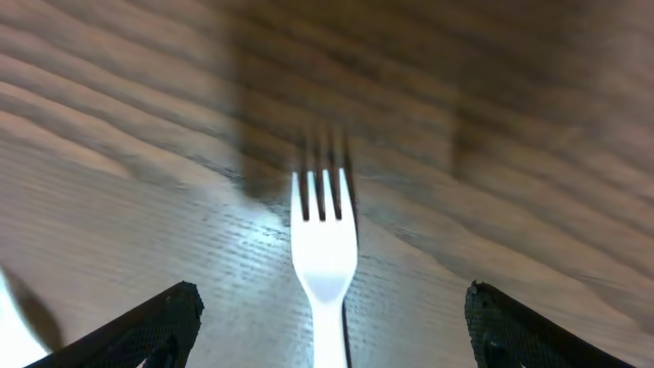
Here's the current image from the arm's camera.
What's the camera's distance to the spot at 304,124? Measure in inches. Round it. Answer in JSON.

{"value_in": 5}

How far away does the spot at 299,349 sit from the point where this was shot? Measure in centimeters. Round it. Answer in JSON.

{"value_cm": 15}

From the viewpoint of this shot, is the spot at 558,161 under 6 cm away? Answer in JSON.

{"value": false}

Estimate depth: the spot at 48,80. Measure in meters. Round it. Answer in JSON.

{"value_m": 0.12}

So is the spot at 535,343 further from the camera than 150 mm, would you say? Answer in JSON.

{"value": false}

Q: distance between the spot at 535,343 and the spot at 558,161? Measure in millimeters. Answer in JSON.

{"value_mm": 83}

